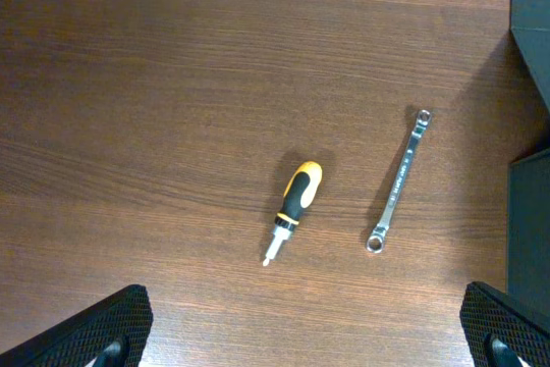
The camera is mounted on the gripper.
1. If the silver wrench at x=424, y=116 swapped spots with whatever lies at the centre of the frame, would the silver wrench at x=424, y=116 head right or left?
left
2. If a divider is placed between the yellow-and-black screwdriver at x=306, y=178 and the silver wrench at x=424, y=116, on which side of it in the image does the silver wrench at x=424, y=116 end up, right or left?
right
